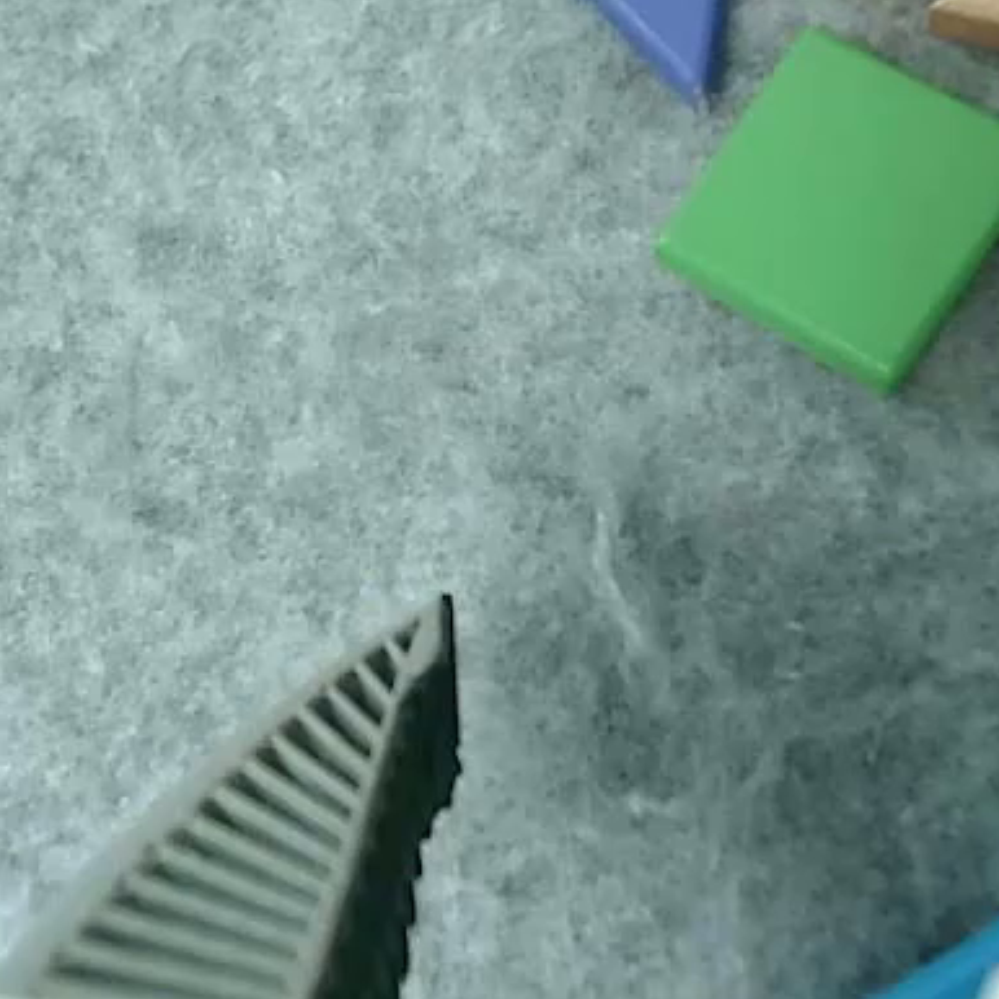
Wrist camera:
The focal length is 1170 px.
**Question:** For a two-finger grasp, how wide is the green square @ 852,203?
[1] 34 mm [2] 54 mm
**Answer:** 1

